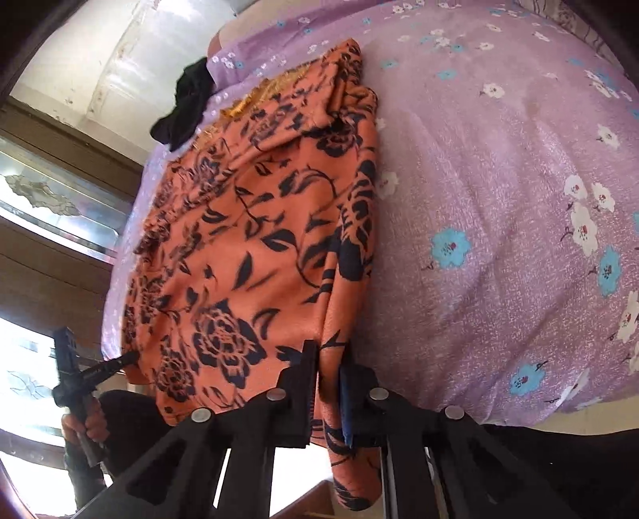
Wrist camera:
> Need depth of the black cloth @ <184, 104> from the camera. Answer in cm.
50.9 centimetres
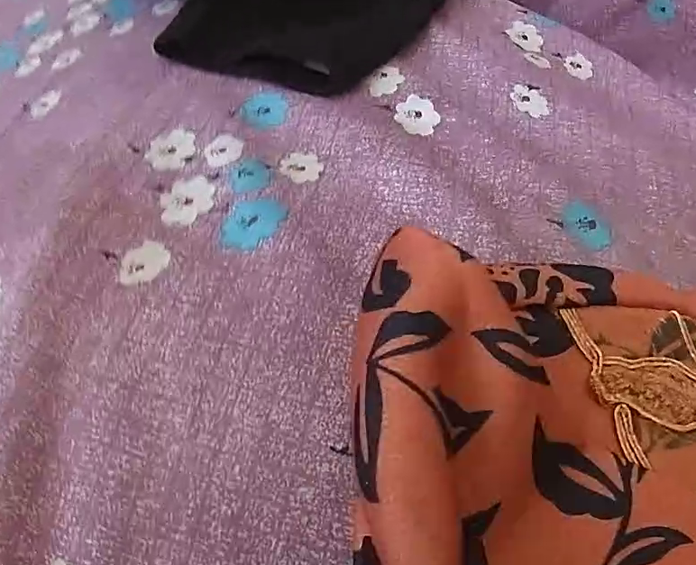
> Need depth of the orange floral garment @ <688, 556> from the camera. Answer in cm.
11.9 centimetres
